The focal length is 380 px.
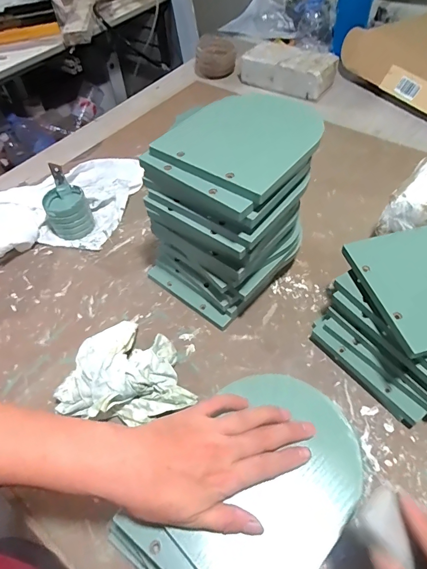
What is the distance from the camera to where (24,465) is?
10.17 inches

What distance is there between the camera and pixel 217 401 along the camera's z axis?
0.33 m

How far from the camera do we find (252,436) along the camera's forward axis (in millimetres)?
314

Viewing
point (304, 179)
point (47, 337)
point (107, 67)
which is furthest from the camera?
point (107, 67)

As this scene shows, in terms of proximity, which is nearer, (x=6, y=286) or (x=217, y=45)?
(x=6, y=286)

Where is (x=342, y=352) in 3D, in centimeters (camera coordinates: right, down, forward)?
(15.4, 8.2, 45.0)

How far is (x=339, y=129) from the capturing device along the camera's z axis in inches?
30.84

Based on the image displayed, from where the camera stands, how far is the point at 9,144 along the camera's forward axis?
5.038 ft

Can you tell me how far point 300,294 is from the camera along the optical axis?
1.742ft

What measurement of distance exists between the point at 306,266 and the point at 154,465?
37.5 cm

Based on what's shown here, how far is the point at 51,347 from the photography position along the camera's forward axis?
0.50 meters

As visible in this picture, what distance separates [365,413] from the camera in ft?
1.40

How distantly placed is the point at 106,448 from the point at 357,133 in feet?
2.47

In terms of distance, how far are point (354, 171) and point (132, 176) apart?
0.41 meters

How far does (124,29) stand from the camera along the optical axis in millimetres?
1541

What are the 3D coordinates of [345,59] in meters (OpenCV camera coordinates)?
(0.309, -0.528, 0.885)

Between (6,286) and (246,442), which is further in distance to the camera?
(6,286)

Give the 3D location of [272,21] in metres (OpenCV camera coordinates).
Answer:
(0.176, -0.787, 1.129)

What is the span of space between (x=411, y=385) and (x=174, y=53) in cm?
163.2

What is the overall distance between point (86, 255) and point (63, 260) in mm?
35

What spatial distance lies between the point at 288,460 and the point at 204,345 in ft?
0.68

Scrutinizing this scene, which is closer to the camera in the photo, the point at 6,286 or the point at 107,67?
the point at 6,286

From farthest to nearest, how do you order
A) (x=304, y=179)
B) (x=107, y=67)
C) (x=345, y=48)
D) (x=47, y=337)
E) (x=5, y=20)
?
(x=107, y=67) → (x=5, y=20) → (x=345, y=48) → (x=47, y=337) → (x=304, y=179)
